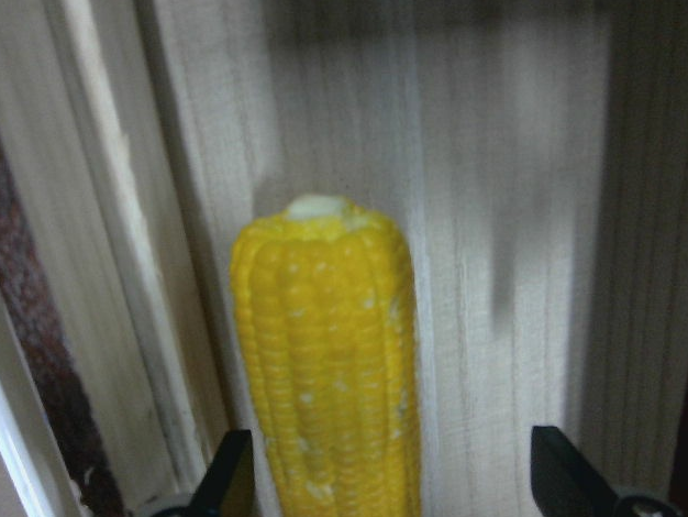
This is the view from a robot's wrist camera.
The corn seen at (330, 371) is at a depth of 12.9 centimeters.
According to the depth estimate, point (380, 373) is 13.2 centimeters from the camera.
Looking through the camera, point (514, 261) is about 18.2 centimeters away.
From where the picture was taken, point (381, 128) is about 16.3 centimeters away.
